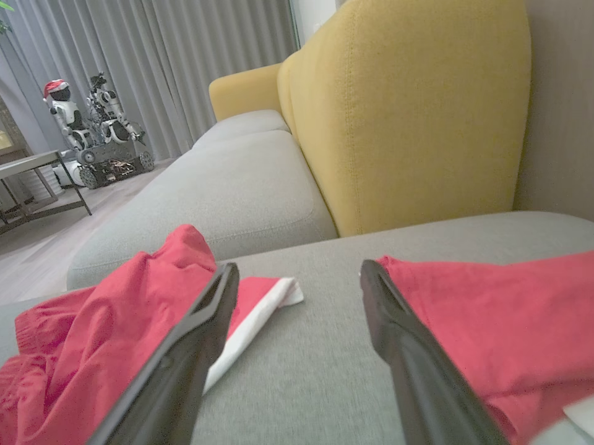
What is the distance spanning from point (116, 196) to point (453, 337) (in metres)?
2.863

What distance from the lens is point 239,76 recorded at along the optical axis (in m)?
2.734

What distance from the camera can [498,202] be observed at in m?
0.535

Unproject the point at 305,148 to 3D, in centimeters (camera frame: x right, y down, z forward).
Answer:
(2.9, -24.3, 103.1)

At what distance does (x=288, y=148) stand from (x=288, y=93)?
0.586 metres

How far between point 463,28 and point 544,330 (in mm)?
412

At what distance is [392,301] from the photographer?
0.279 ft

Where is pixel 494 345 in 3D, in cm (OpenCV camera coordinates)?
(12.0, 7.5, 17.8)

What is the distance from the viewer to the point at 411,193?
0.513 meters

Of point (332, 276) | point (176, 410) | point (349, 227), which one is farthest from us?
point (349, 227)

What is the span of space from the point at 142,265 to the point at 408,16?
0.456 m

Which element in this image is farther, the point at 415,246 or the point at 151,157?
the point at 151,157

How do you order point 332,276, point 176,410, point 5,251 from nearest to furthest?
point 176,410
point 332,276
point 5,251

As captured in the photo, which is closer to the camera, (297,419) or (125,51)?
(297,419)

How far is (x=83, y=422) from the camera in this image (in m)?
0.188

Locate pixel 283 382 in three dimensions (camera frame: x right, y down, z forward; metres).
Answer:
(-0.010, 0.116, 0.211)

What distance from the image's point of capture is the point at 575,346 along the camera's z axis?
167 mm

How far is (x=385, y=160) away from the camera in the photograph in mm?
489

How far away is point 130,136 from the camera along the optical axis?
124.42 inches

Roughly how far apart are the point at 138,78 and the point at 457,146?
12.335 ft

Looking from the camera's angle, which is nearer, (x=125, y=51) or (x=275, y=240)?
(x=275, y=240)

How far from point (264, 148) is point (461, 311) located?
1004mm

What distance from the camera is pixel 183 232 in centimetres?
40.4
